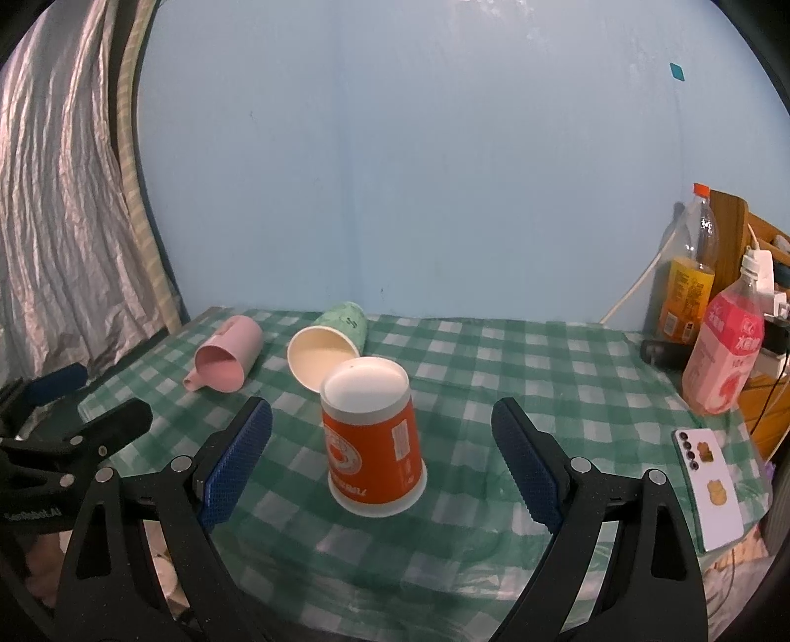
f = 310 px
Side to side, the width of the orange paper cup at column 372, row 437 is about 63 millimetres.
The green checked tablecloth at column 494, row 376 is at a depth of 356 millimetres.
